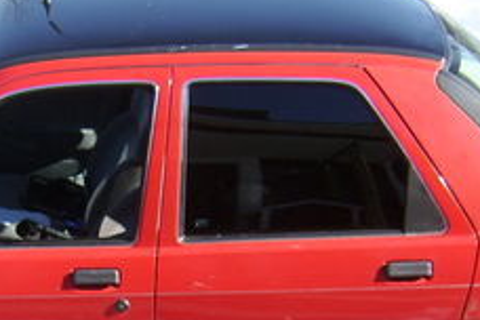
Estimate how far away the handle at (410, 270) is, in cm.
382.1
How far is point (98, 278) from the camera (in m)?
3.86
